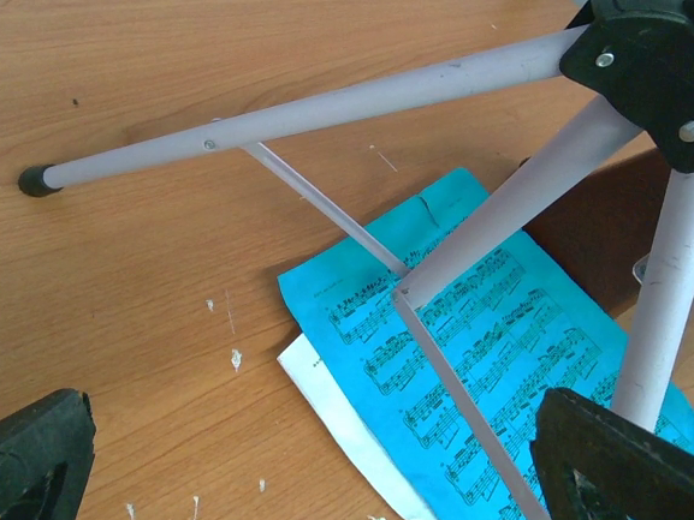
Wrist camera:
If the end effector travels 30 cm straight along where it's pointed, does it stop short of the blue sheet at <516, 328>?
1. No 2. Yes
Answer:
1.
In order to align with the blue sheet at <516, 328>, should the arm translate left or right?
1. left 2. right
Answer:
2.
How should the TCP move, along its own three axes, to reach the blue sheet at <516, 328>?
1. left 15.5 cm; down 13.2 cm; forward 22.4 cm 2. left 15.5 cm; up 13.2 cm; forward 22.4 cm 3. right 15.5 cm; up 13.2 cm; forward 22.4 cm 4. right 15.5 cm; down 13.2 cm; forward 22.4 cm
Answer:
4.
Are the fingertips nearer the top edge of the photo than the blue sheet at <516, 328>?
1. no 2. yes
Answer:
1.
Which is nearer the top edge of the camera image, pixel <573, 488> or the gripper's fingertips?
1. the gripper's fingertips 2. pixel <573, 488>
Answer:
1.
